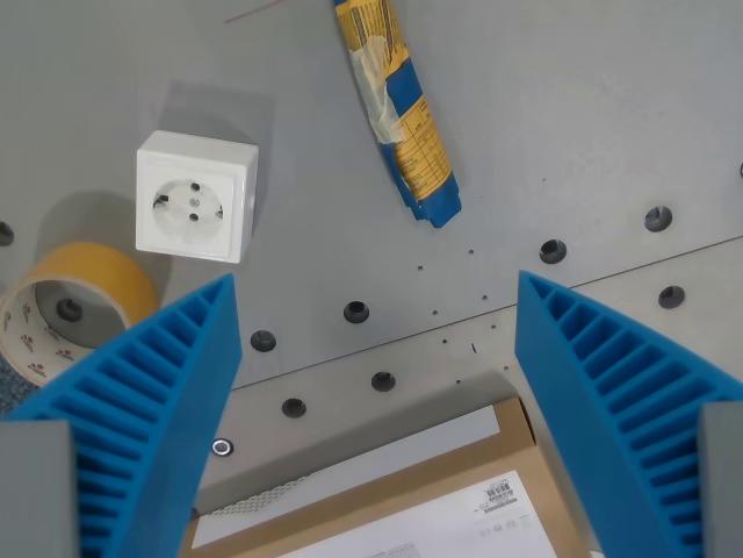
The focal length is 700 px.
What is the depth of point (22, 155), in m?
0.440
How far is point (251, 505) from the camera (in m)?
0.549
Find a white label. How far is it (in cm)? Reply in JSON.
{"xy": [464, 506], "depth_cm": 48.4}
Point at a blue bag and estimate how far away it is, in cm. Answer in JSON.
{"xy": [401, 116], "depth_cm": 40.4}
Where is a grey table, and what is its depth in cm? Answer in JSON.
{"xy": [557, 105], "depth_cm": 43.4}
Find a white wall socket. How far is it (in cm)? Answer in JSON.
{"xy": [194, 195], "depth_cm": 41.9}
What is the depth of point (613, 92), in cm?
43.2
